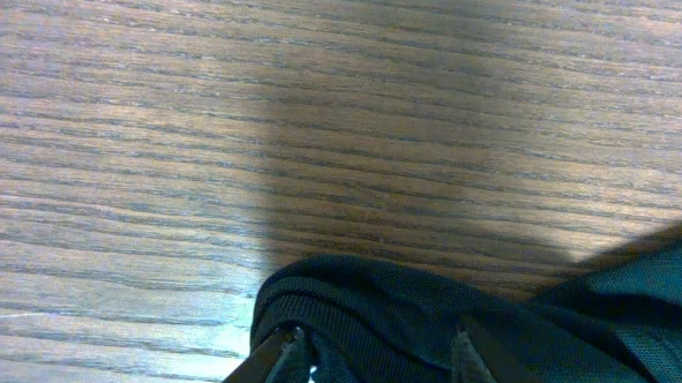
To land the fingertips on the dark cloth at pixel (624, 338), translate the gripper 87 mm right, 26 mm down and 23 mm forward.
